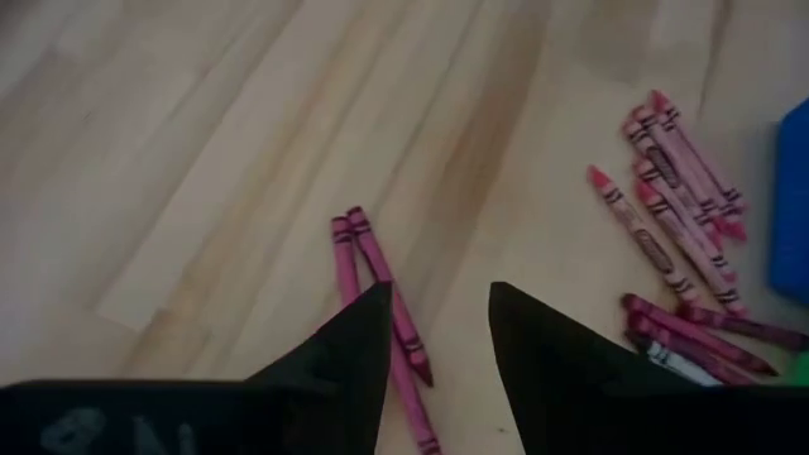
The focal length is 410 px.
1. In a horizontally flipped copy of this photo, is the pink crayon at (x=728, y=351) to the left or right of the thin magenta wax crayon at (x=422, y=431)?
left
2. Would shifting the gripper slightly leftward, as seen by the camera, bring it nearer to the pink crayon at (x=728, y=351)?
no
3. If the maroon crayon at (x=771, y=334) stays put and the thin magenta wax crayon at (x=422, y=431) is nudged sideways toward it, is the thin magenta wax crayon at (x=422, y=431) nudged left or right?
right
4. Which way should the camera turn, left or right, for the maroon crayon at (x=771, y=334) to still be visible after whatever is at the centre of the current view has left the frame?
right
